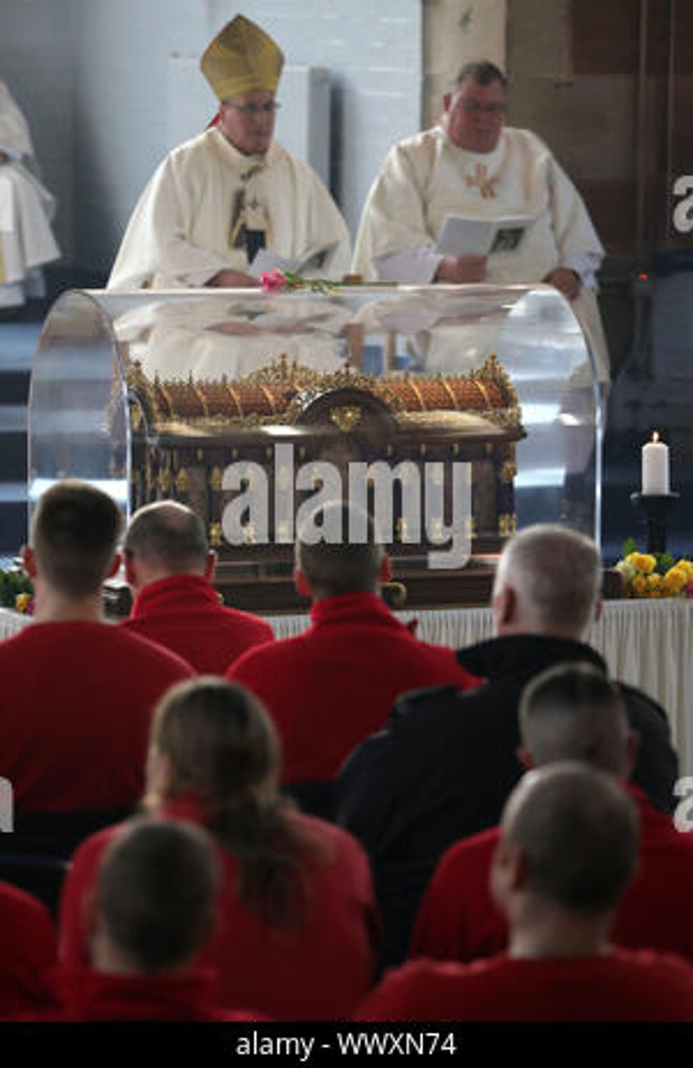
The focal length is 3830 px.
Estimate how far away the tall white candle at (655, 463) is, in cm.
1340.7
